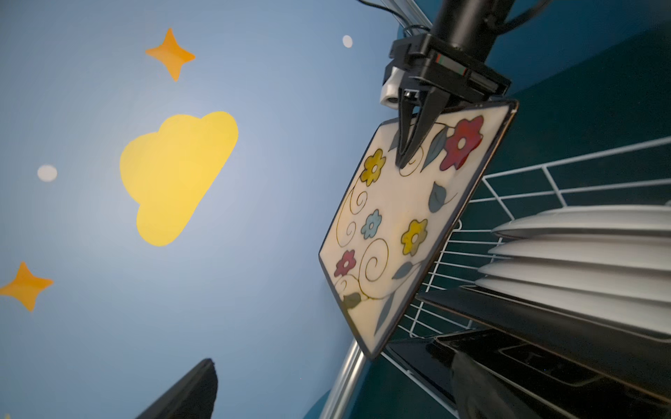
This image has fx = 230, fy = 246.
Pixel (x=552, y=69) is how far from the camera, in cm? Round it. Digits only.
53

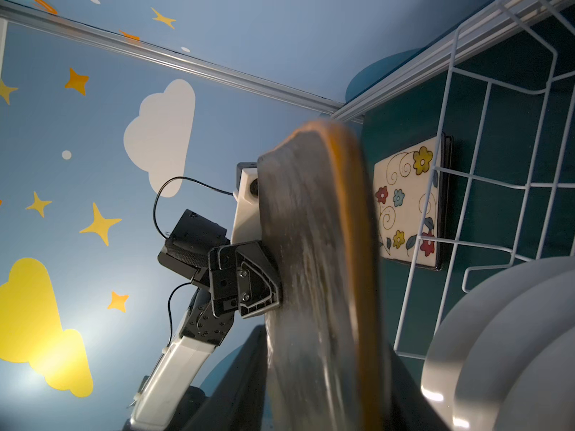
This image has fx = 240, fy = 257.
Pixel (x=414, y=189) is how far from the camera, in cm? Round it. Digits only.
43

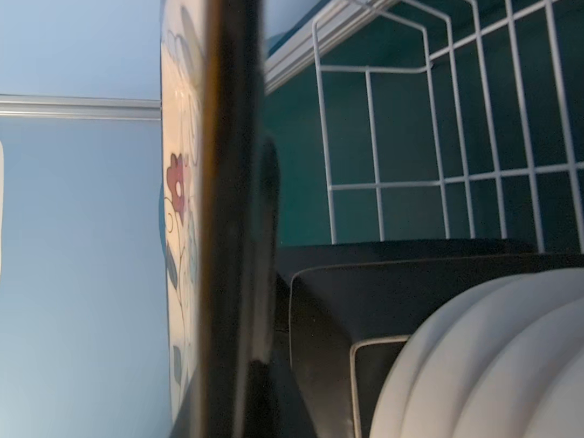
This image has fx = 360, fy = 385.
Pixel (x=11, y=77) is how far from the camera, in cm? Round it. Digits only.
53

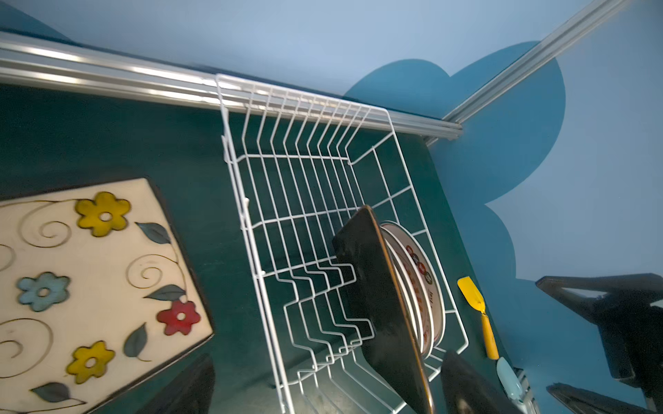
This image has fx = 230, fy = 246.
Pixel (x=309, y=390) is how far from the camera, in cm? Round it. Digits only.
35

